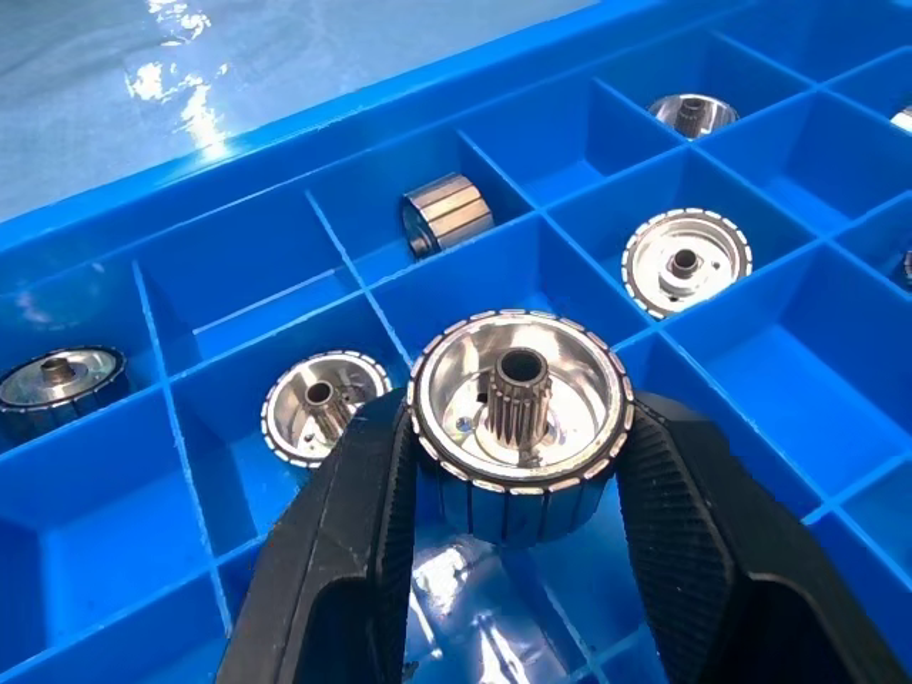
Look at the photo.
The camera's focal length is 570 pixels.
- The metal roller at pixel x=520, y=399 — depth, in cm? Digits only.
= 8.2
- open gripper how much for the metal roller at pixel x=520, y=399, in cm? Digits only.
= 3.4
